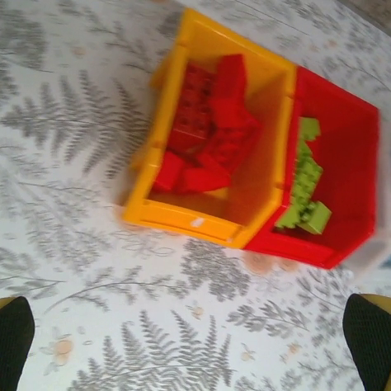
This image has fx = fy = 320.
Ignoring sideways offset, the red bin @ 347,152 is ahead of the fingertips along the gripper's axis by 277 mm.
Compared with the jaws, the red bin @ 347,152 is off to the right.
